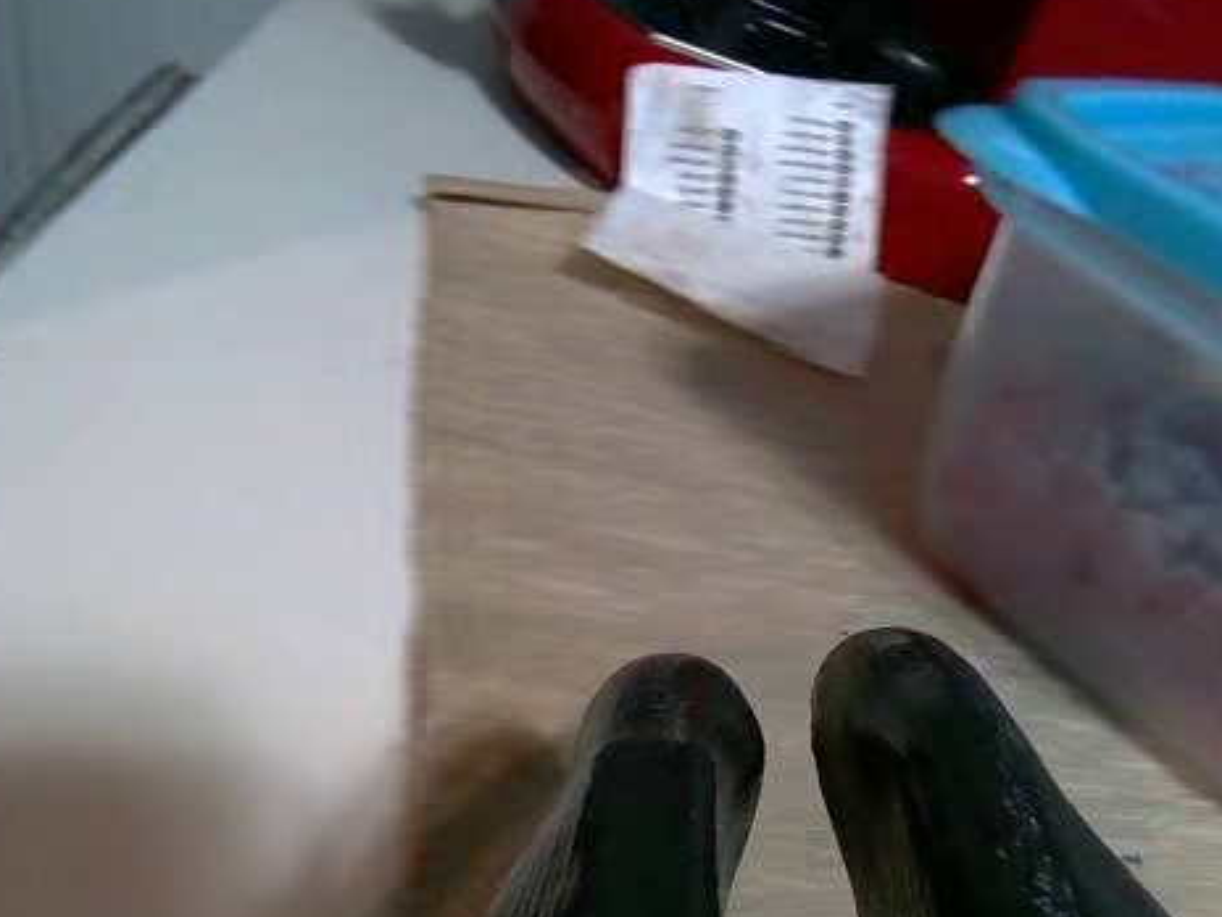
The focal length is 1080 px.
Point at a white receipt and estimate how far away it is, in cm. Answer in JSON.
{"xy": [775, 156], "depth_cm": 29.4}
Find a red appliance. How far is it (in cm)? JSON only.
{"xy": [1104, 19], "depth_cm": 29.8}
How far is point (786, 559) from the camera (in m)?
0.215
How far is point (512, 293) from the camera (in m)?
0.256
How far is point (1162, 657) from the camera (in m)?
0.207
